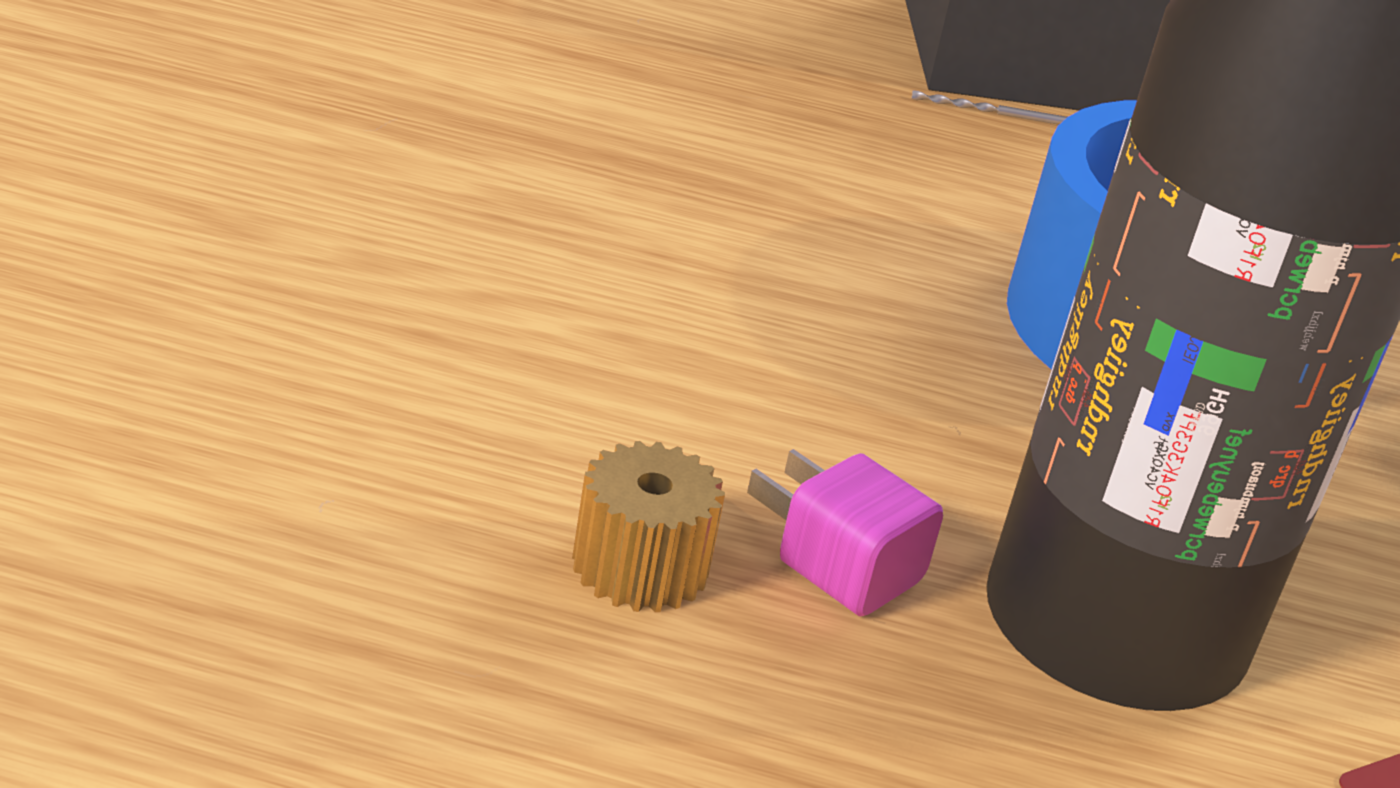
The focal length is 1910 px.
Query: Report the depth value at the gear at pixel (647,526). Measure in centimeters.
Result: 38.9 cm
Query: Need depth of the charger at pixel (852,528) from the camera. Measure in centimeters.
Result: 40.2 cm
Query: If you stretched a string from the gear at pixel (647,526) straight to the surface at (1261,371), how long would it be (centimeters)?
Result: 12.4 cm
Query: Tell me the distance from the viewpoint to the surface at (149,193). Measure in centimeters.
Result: 50.9 cm
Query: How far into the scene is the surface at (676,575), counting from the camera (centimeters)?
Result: 40.0 cm
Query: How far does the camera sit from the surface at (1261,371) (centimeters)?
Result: 35.2 cm
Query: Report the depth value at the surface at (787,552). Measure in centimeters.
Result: 41.6 cm
